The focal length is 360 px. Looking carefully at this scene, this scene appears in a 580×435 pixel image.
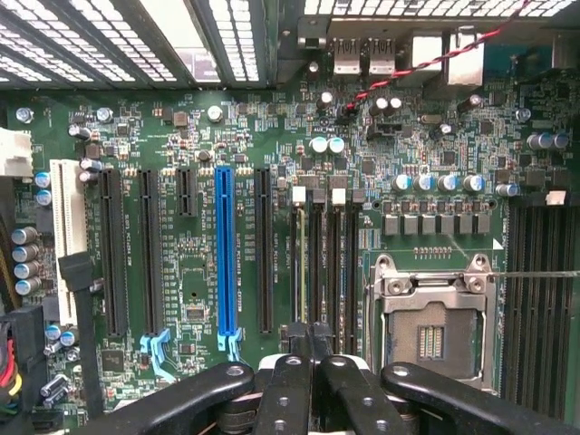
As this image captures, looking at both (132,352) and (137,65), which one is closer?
(137,65)

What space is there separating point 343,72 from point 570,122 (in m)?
0.137

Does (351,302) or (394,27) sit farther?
(351,302)

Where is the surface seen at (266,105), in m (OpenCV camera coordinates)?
(-0.012, -0.063, 0.194)

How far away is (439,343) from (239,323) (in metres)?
0.117

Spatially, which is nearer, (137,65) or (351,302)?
(137,65)

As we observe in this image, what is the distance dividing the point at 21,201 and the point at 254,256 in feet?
0.429

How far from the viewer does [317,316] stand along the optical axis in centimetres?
20.3

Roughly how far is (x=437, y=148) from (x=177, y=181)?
14.4 centimetres

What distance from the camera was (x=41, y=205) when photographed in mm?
186

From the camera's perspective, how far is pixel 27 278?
0.192m

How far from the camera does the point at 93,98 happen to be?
190 millimetres

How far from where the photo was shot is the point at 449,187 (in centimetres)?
19.3

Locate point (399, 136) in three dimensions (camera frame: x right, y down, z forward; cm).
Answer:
(6.1, -4.8, 19.8)

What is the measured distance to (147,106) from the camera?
0.192m

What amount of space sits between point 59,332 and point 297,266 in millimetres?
135

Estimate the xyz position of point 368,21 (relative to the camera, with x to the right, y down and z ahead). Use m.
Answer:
(0.035, -0.090, 0.158)

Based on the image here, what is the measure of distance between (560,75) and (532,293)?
0.410ft

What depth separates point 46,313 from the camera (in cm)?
19.5

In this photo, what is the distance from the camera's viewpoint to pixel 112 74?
0.552ft

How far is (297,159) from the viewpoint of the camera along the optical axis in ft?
0.647
